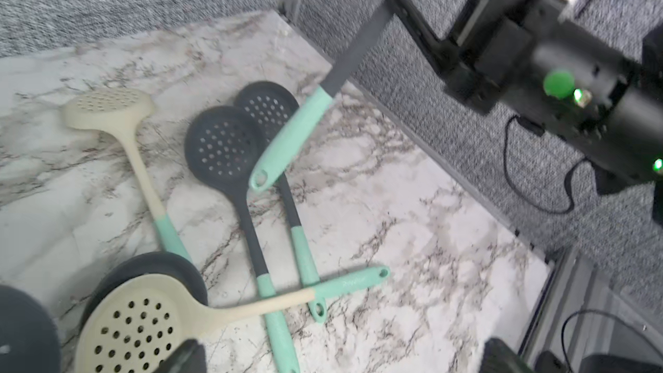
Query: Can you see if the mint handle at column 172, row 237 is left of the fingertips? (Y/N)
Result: Y
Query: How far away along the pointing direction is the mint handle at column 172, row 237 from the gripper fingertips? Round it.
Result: Approximately 23 cm
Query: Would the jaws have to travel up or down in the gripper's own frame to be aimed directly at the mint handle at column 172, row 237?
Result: Down
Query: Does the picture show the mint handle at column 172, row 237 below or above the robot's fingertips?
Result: Above
